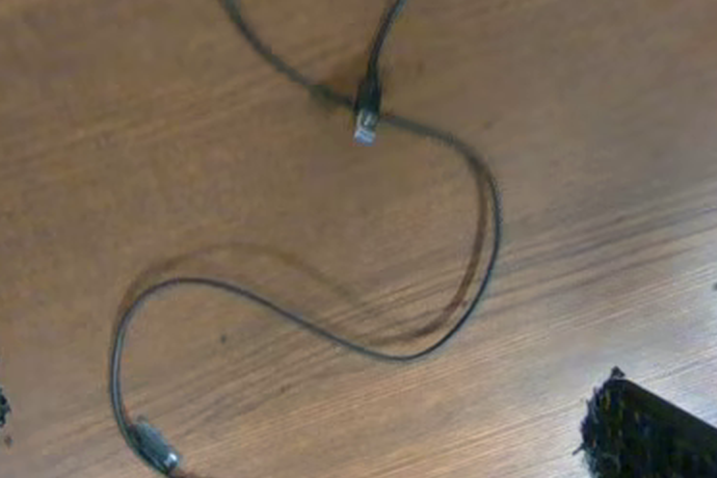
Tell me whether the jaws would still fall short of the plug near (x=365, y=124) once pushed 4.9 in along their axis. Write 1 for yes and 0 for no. 1
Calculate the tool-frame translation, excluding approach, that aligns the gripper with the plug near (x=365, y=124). right 1.4 in, down 2.3 in
